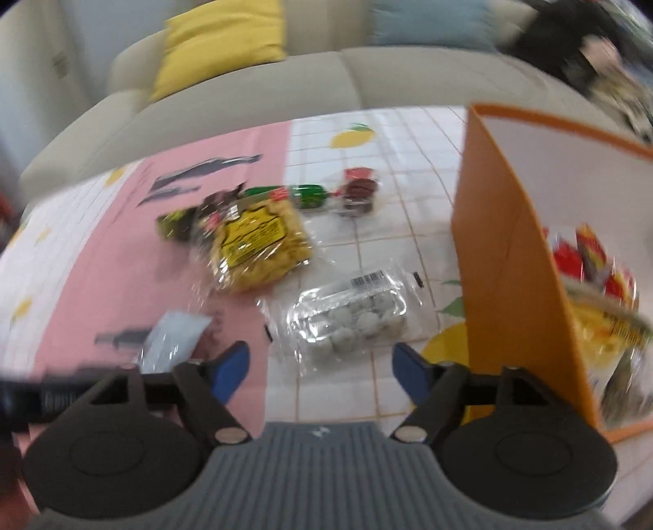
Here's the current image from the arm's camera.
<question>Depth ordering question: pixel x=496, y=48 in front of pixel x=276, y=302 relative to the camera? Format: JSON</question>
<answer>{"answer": false}</answer>
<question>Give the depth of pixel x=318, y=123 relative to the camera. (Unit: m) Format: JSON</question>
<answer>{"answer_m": 0.425}</answer>
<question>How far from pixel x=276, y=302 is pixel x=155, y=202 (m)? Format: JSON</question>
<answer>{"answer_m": 0.253}</answer>
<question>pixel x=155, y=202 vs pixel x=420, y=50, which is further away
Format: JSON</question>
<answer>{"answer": "pixel x=420, y=50"}</answer>
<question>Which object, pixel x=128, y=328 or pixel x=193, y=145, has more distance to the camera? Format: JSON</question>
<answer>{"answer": "pixel x=193, y=145"}</answer>
